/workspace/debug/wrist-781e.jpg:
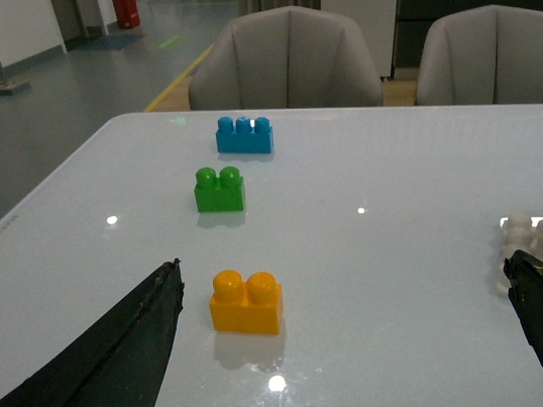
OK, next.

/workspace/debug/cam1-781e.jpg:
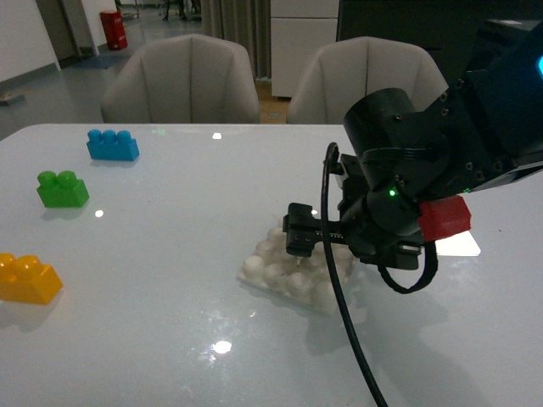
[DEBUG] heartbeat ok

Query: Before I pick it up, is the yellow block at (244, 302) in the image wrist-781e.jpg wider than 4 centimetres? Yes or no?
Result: Yes
